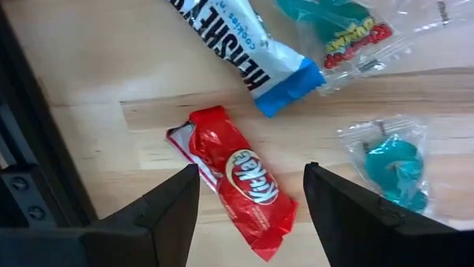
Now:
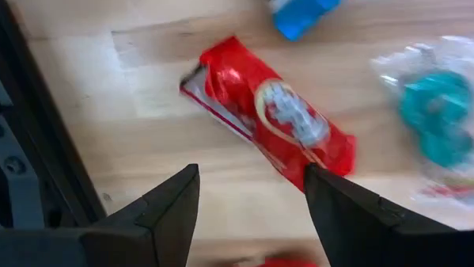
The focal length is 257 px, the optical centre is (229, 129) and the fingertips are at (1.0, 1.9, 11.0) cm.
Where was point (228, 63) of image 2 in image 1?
[211, 126]
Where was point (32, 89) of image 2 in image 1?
[52, 147]
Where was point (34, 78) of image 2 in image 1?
[54, 137]
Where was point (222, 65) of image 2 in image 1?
[206, 126]
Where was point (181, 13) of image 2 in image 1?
[180, 90]
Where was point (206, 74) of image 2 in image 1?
[192, 131]
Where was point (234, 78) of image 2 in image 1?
[214, 140]
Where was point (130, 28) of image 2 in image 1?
[137, 100]
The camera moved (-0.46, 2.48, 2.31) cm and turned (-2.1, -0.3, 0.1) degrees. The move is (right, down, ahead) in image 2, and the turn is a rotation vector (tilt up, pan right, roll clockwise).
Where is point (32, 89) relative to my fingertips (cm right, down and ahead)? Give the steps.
Match in image 1: (52, 147)
Lens distortion: small
With the camera's turn undone = (52, 147) rotated by (2.1, 0.3, -0.1) degrees = (54, 138)
Disparity in y = 138 − 89 = 49 px
Pixels from centre = 138 − 129 = 9 px
Depth = (focal length × move down − pixels from centre × move ahead) / disparity = (257 × 2.48 − 9 × 2.31) / 49 = (637.36 − 20.79) / 49 = 616.57 / 49 = 12.6 cm
Right of the camera = (x − centre x) × depth / focal length = (32 − 229) × 12.6 / 257 = -9.7 cm
Down from the camera = (y − centre y) × depth / focal length = (89 − 129) × 12.6 / 257 = -2.0 cm
Offset = (right, down, depth) − fingertips = (-9.7, -2.0, 12.6) − (1.0, 1.9, 11.0) = (-10.7, -3.9, 1.6) cm
Would the fingertips close on that exact spot? no
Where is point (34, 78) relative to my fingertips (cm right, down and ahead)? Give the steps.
Match in image 1: (54, 137)
Lens distortion: small
With the camera's turn undone = (54, 137) rotated by (2.1, 0.3, -0.1) degrees = (56, 128)
Disparity in y = 128 − 78 = 50 px
Pixels from centre = 128 − 129 = -1 px
Depth = (focal length × move down − pixels from centre × move ahead) / disparity = (257 × 2.48 − (-1) × 2.31) / 50 = (637.36 − (-2.31)) / 50 = 639.67 / 50 = 12.8 cm
Right of the camera = (x − centre x) × depth / focal length = (34 − 229) × 12.8 / 257 = -9.7 cm
Down from the camera = (y − centre y) × depth / focal length = (78 − 129) × 12.8 / 257 = -2.5 cm
Offset = (right, down, depth) − fingertips = (-9.7, -2.5, 12.8) − (1.0, 1.9, 11.0) = (-10.7, -4.4, 1.8) cm
Would the fingertips close on that exact spot? no
